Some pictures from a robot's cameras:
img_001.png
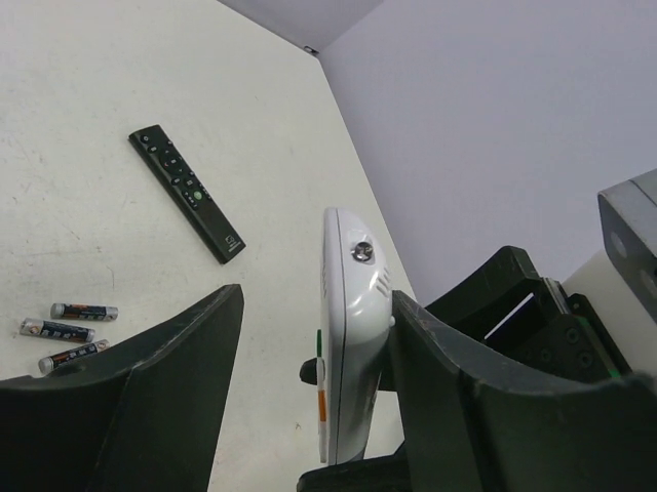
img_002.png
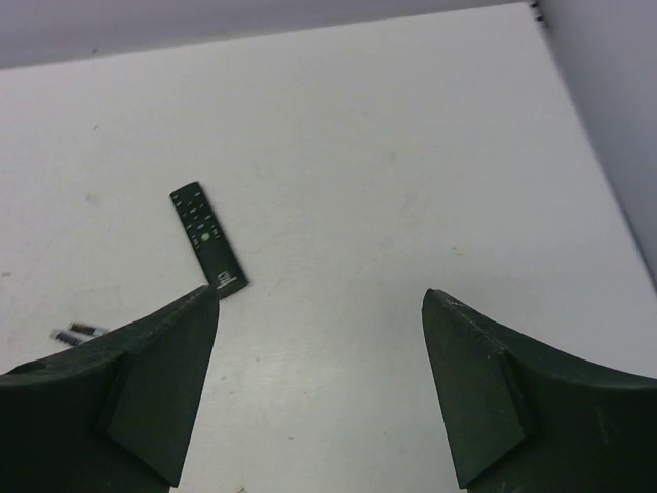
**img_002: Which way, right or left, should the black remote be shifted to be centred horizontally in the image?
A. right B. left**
A

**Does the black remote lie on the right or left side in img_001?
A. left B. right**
A

